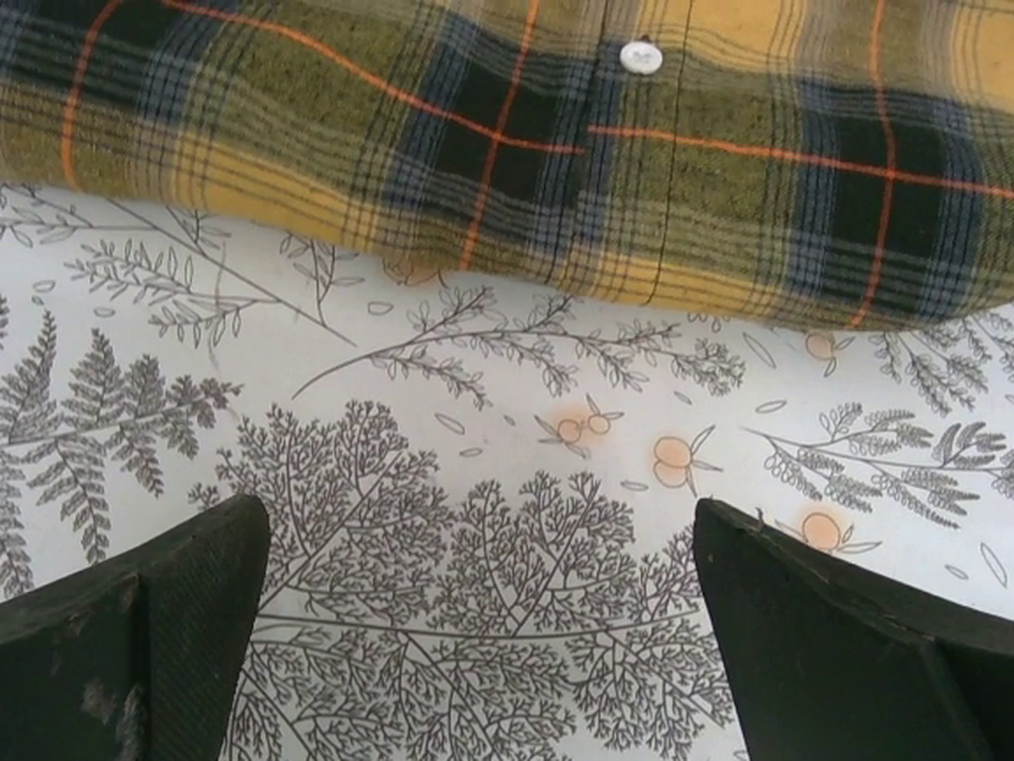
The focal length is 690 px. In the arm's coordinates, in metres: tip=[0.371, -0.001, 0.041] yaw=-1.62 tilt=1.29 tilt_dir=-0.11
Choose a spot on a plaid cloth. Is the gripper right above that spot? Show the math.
Plaid cloth: at (495, 143)
Spot straight below the gripper: (457, 542)
Gap right in the picture ≈ 0.005 m
Gap up in the picture ≈ 0.107 m
Picture right, in the arm's axes = (cos(yaw), sin(yaw)) = (cos(-1.62), sin(-1.62)) = (-0.049, -0.999)
Picture up, in the arm's axes = (-sin(yaw), cos(yaw)) = (0.999, -0.049)
Move = gap right · picture right + gap up · picture up = 0.005 · (-0.049, -0.999) + 0.107 · (0.999, -0.049) = (0.107, -0.010) m
Goal = tip + move = (0.371, -0.001) + (0.107, -0.010) = (0.478, -0.011) m
Distance to move = √(0.107² + (-0.010)²) = 0.107 m
Lined up (within 0.02 m)? 0.107 ≥ 0.02, so no
